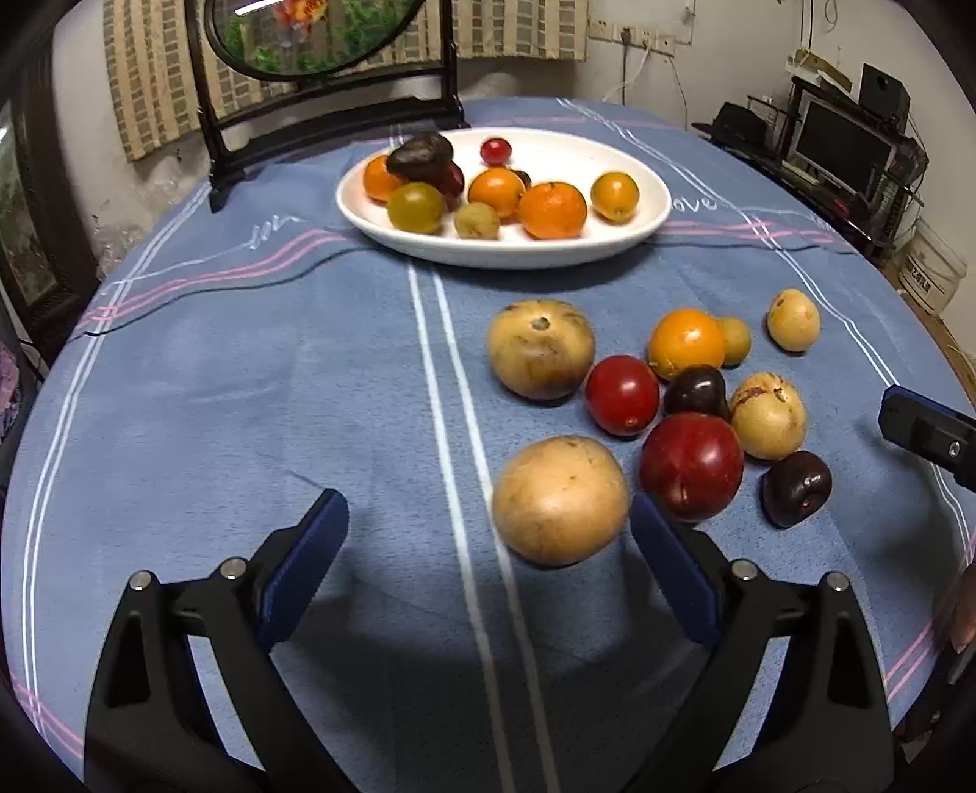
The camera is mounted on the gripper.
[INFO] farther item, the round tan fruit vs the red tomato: the red tomato
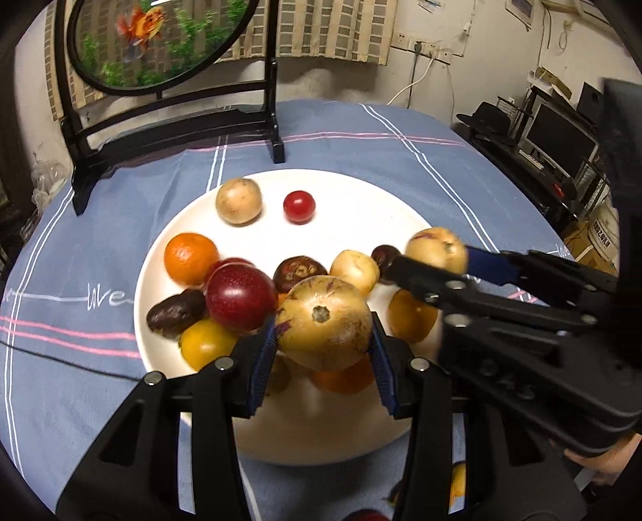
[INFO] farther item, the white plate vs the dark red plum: the white plate
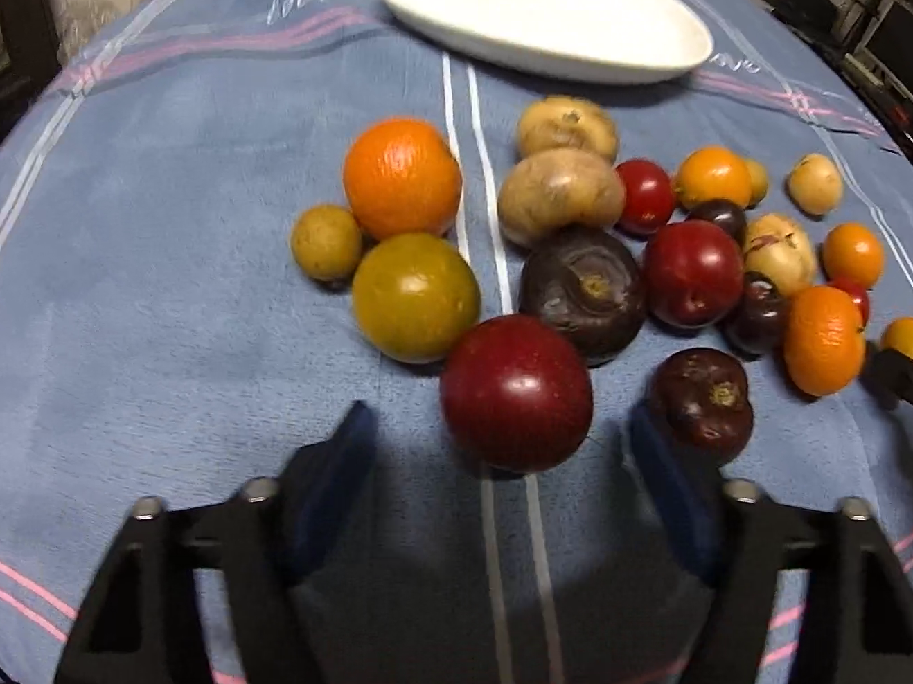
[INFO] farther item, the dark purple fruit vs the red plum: the dark purple fruit
